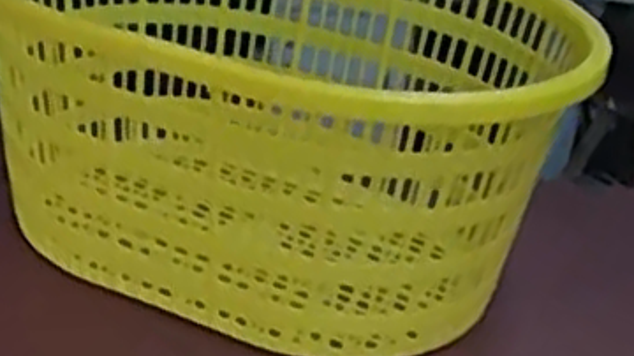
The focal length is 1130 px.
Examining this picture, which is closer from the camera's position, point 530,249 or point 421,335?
point 421,335

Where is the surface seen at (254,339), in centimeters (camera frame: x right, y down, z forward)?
(-5.7, 14.7, 104.4)

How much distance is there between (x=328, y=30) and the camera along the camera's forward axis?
1322 millimetres

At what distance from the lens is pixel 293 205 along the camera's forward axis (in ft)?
3.173

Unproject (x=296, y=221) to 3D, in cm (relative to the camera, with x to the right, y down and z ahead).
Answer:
(-1.7, 3.7, 96.9)

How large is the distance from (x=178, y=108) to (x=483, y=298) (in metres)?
0.366

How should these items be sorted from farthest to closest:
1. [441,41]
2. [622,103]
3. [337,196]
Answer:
[622,103]
[441,41]
[337,196]

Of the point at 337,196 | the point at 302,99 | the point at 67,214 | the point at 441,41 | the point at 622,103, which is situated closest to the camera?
the point at 302,99

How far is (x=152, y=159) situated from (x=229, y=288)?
142 mm

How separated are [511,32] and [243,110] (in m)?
0.404

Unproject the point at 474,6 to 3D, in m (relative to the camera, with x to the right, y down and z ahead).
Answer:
(0.169, -0.185, 1.218)

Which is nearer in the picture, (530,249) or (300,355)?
(300,355)

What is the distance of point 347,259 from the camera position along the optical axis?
969 millimetres

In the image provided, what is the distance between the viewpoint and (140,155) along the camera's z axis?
0.984 metres

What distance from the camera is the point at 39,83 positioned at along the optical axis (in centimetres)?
101.1

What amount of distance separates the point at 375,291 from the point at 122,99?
0.273 m

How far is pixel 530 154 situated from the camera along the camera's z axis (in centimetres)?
94.1

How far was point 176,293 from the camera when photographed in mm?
1056

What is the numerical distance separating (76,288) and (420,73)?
0.434 meters

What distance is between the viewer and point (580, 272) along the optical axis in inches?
50.16

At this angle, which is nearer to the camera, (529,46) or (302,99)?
(302,99)

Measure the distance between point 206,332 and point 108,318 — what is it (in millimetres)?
99

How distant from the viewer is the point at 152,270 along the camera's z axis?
1047 mm
